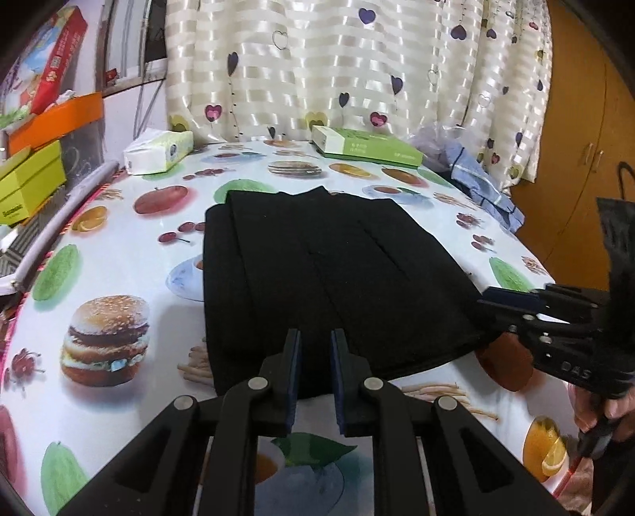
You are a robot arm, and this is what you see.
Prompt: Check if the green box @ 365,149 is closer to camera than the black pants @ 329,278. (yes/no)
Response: No

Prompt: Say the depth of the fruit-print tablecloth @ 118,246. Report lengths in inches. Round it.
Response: Roughly 8 inches

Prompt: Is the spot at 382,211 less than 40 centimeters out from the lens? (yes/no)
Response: Yes

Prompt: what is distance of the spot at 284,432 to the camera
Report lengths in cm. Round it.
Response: Roughly 6 centimeters

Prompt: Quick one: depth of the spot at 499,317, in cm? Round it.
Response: Roughly 13 centimeters

